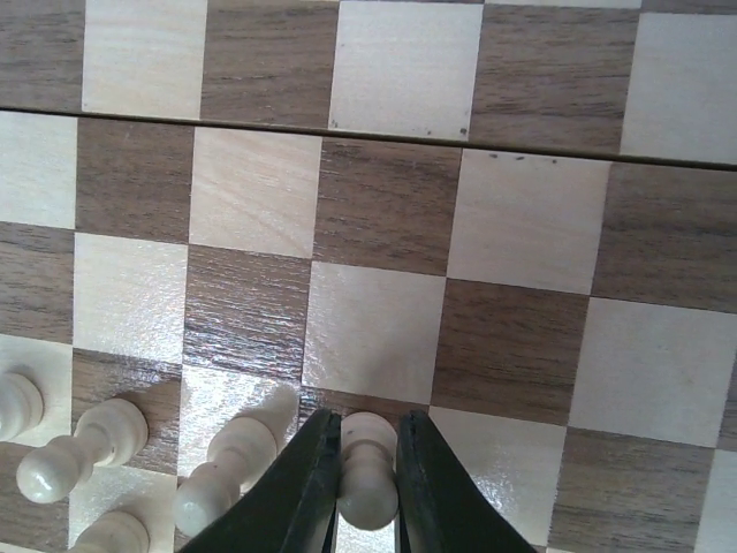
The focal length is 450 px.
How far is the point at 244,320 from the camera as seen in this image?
0.352 feet

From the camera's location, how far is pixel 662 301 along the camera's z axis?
9.3 centimetres

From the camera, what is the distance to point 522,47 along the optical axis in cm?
9.2

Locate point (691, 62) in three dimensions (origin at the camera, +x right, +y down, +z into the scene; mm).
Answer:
(64, -42, 88)

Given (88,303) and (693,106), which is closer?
(693,106)

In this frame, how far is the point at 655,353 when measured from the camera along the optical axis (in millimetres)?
95

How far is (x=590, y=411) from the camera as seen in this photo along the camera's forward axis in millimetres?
98

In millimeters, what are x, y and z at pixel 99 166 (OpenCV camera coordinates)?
(-65, -26, 109)

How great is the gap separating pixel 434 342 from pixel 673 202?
0.06 metres

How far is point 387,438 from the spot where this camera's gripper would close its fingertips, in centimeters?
0.5

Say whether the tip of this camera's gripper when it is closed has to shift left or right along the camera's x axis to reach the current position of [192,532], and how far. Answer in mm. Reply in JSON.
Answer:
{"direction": "left", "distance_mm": 35}

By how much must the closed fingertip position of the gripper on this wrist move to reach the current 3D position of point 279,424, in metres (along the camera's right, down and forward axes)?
(-0.023, 0.004, 0.014)

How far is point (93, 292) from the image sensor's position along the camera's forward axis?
112 mm

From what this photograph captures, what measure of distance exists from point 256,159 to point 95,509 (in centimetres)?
10.2

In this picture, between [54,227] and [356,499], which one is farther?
[54,227]

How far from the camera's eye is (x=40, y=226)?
0.369ft

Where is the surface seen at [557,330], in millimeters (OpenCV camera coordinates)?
(41, 12, 97)

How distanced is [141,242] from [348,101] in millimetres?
60

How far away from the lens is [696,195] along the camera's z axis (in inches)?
3.56

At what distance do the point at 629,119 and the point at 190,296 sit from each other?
10.4 cm

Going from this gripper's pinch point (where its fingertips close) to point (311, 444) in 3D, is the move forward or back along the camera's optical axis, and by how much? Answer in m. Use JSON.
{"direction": "back", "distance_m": 0.021}

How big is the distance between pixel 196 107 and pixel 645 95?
9.7 cm

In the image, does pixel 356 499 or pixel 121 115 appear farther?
pixel 121 115

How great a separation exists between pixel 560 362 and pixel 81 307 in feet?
0.38

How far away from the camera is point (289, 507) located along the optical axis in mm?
57
